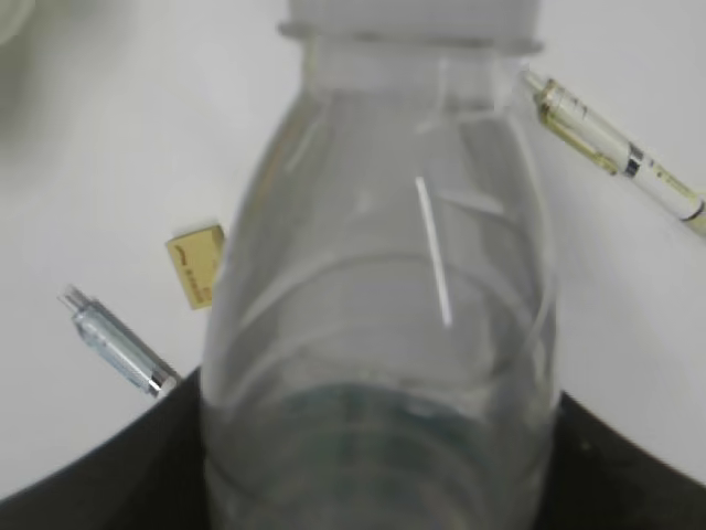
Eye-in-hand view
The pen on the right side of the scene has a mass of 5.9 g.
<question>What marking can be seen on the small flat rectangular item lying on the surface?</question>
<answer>It bears small dark markings on a yellowish background.</answer>
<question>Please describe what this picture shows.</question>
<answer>A clear bottle stands close to the camera above a white surface on which two pens and a small yellowish rectangular item are lying, with dark shapes at the bottom edge.</answer>
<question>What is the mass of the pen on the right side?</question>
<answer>5.9 g</answer>
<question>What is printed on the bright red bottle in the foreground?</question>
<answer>The bottle is clear, not red.</answer>
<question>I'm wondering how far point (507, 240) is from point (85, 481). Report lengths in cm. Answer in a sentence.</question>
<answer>It's about 21.2 cm.</answer>
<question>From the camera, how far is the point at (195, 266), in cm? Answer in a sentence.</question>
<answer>It's roughly 23.8 cm from the lens.</answer>
